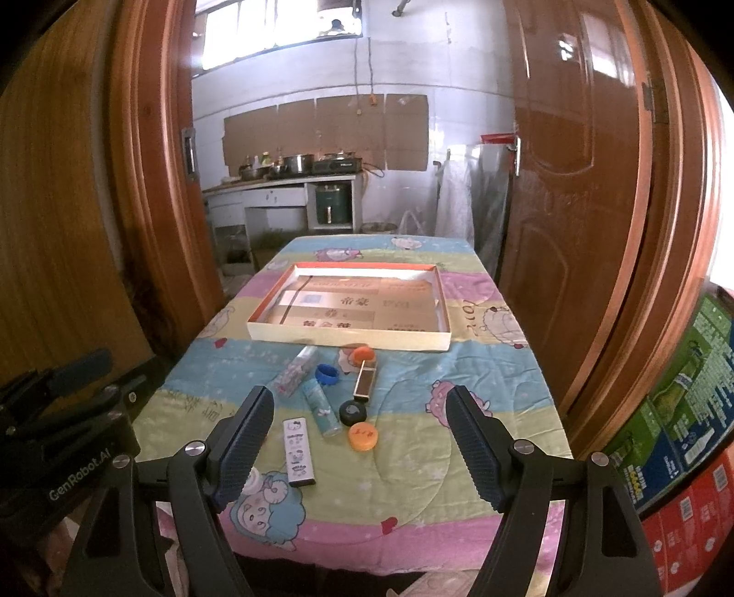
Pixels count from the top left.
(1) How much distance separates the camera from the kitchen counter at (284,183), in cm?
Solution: 171
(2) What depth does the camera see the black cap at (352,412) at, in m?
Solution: 0.29
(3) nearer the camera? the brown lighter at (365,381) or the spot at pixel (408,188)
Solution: brown lighter at (365,381)
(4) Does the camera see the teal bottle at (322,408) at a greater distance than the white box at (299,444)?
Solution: Yes.
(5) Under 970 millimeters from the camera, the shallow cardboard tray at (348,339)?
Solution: Yes.
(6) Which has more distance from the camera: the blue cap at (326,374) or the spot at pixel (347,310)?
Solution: spot at pixel (347,310)
